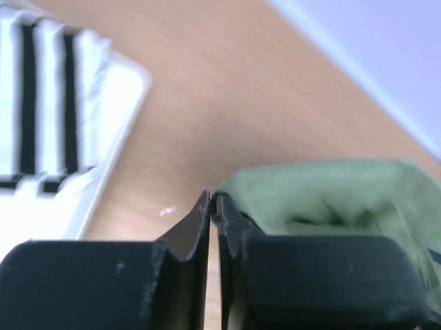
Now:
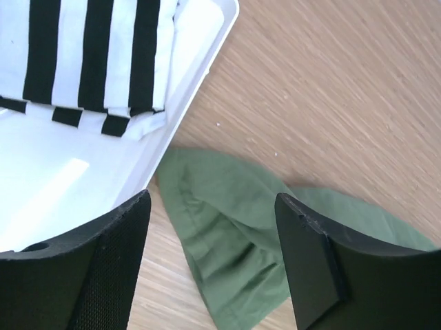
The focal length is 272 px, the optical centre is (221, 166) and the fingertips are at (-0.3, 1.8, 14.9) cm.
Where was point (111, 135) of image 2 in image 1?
[52, 191]
